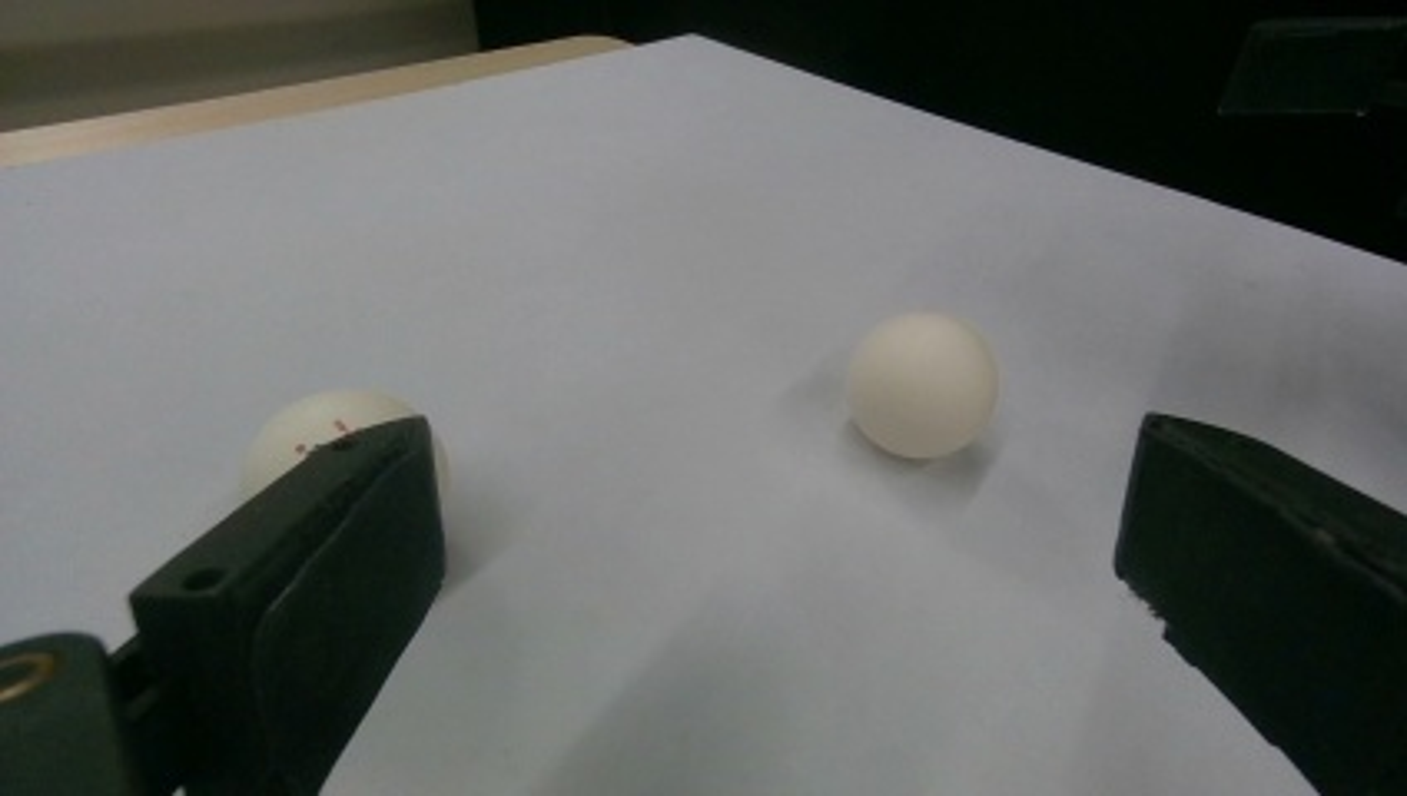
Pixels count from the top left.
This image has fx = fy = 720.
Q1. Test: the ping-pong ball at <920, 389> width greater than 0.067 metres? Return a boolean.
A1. False

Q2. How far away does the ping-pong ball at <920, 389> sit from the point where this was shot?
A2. 7.1 inches

